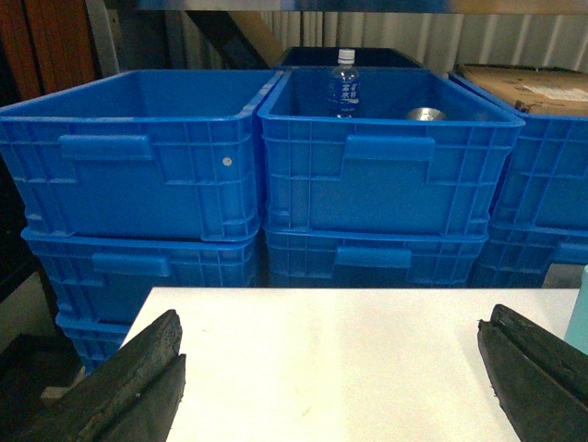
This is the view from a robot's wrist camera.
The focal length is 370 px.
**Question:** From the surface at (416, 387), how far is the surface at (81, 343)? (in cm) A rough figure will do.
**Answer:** Around 53 cm, point to point.

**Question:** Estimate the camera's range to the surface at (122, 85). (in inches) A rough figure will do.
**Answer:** Roughly 28 in.

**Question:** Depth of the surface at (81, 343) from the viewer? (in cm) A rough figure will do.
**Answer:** I'd say 61 cm.

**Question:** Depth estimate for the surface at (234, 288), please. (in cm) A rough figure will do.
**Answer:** Maybe 49 cm.

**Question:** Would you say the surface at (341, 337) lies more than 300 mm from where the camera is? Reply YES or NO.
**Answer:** YES

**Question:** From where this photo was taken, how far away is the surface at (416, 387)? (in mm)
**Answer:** 360 mm or so.

